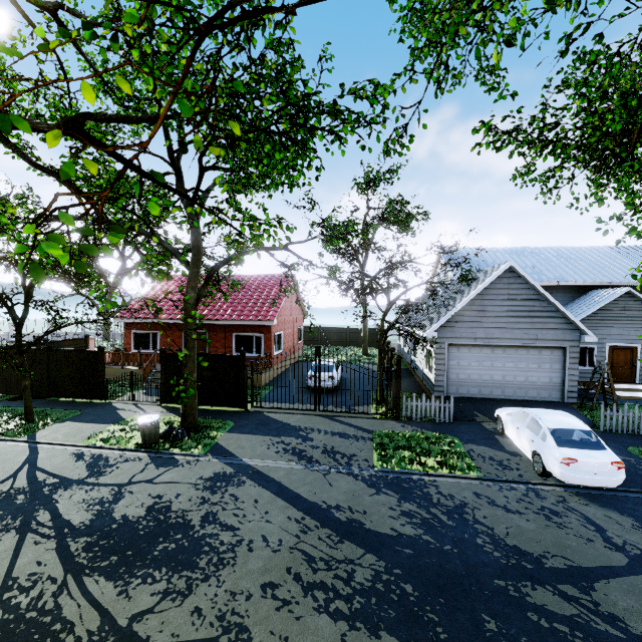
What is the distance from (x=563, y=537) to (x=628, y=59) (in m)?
20.2

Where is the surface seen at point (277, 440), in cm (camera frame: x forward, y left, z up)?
(1120, 152, -418)

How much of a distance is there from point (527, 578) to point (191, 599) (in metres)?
5.73

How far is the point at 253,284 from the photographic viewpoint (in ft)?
76.8

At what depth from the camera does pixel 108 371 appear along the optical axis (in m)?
19.2

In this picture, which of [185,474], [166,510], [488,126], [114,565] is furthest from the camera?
[185,474]

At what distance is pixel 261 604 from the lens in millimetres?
5090

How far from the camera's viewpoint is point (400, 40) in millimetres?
10383

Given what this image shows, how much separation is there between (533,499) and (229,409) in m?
11.4

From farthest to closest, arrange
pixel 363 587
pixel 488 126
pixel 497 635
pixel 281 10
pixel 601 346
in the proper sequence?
1. pixel 601 346
2. pixel 488 126
3. pixel 363 587
4. pixel 497 635
5. pixel 281 10

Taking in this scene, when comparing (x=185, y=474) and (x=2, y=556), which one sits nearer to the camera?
(x=2, y=556)

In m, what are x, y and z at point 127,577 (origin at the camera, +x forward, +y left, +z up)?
(5.56, 3.35, -4.44)

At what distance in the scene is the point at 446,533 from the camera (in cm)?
677

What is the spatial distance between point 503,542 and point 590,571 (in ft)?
4.52

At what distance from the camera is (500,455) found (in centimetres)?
1025

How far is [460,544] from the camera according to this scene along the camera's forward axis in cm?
645

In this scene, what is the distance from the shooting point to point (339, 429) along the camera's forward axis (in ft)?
39.9

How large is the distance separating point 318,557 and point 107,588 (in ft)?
11.7

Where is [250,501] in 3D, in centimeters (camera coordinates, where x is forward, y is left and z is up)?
(781, 172, -438)

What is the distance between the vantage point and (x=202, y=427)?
12.3 m

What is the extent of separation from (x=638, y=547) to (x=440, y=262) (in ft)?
76.3

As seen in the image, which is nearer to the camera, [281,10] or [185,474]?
[281,10]

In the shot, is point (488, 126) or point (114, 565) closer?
point (114, 565)
